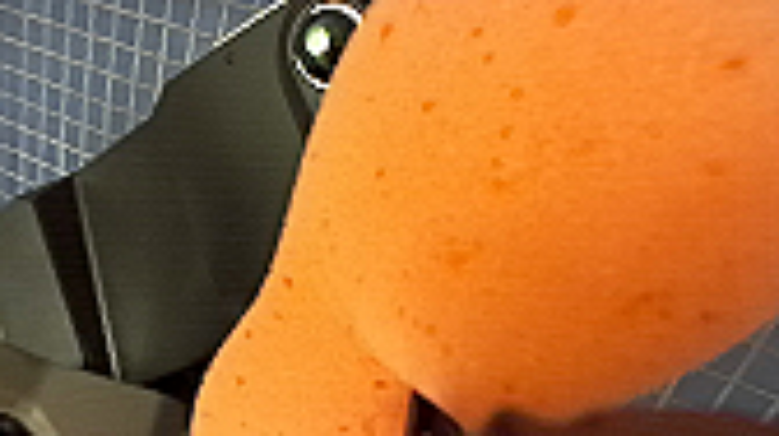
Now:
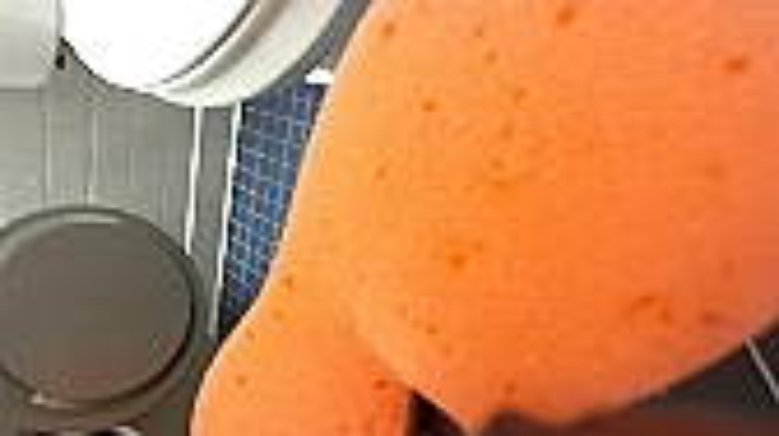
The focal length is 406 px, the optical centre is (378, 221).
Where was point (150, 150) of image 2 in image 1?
out of view
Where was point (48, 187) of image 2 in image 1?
out of view
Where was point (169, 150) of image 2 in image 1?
out of view
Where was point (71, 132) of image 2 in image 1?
out of view
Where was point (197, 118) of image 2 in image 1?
out of view
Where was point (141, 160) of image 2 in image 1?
out of view
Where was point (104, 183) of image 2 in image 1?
out of view
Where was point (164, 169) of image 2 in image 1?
out of view
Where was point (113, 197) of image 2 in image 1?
out of view
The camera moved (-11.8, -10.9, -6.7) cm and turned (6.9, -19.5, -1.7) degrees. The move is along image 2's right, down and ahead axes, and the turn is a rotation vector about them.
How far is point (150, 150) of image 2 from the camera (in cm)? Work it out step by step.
Match in image 1: out of view, so can't triangulate
Depth ≈ 97.4 cm
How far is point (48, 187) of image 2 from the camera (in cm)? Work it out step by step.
Match in image 1: out of view, so can't triangulate
Depth ≈ 83.8 cm
